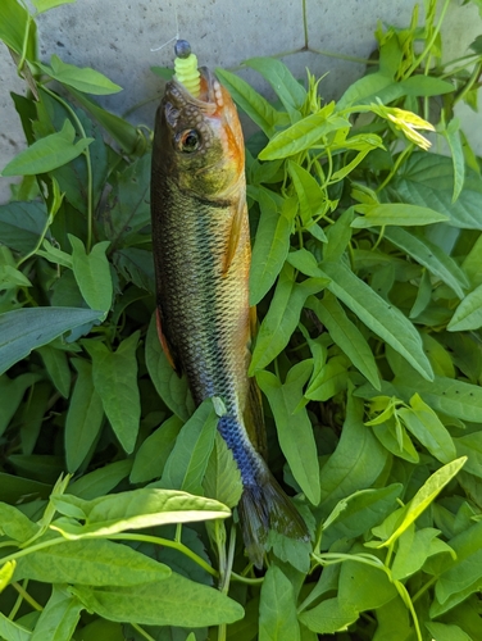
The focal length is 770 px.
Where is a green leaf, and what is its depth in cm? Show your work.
Location: (133, 512)
Edge pixels: (53, 524), (224, 505)
Size in the image = √((224 − 53)² + (524 − 505)²) = 172 px
Physical size ≈ 5.7 cm
Distance = focal length × physical size / size in the image = 770 × 5.7 / 172 = 25.5 cm
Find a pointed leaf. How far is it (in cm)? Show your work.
Location: (162, 603)
Edge pixels: (72, 591), (242, 609)
Size in the image = √((242 − 72)² + (609 − 591)²) = 171 px
Physical size ≈ 5.9 cm
Distance = focal length × physical size / size in the image = 770 × 5.9 / 171 = 26.6 cm
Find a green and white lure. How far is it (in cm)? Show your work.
Location: (187, 68)
Edge pixels: (178, 40), (195, 96)
Size in the image = √((195 − 178)² + (96 − 40)²) = 59 px
Physical size ≈ 2.2 cm
Distance = focal length × physical size / size in the image = 770 × 2.2 / 59 = 28.7 cm
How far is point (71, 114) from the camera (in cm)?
32.8
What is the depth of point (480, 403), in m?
0.312
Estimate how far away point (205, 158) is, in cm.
29.5
